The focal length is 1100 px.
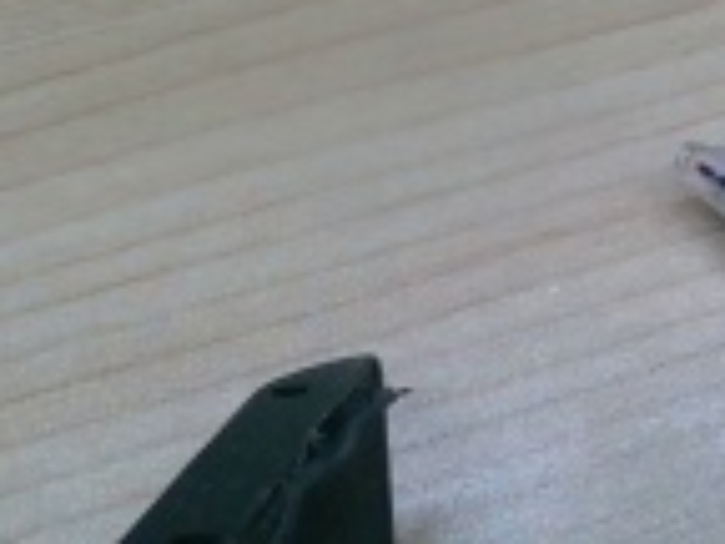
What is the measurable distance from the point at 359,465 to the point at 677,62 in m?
0.079

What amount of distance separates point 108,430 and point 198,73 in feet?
0.169

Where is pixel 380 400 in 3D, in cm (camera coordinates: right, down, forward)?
(0.2, 1.1, 9.2)

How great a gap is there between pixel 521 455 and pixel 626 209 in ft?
0.112

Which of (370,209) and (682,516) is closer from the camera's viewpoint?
(682,516)

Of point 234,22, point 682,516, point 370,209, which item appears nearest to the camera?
point 682,516

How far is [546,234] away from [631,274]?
0.011 metres

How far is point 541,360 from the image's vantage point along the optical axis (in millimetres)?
118

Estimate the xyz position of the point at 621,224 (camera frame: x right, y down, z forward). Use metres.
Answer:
(0.030, -0.006, 0.126)

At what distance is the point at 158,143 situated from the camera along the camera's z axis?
146 millimetres

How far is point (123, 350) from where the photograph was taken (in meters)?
0.129

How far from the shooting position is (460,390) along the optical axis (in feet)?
0.385

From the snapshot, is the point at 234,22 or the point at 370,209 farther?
the point at 234,22

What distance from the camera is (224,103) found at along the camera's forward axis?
0.485 feet

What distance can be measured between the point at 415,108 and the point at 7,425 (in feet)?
0.196

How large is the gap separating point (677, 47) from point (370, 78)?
1.57 inches

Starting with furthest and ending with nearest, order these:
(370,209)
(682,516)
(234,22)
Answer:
(234,22)
(370,209)
(682,516)

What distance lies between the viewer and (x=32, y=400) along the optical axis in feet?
0.417

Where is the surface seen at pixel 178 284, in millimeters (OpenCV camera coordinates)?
(-20, 2, 132)

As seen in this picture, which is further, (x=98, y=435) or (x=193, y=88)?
(x=193, y=88)

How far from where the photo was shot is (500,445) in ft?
0.370

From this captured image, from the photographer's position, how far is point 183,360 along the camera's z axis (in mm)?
126

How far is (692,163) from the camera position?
4.82 inches
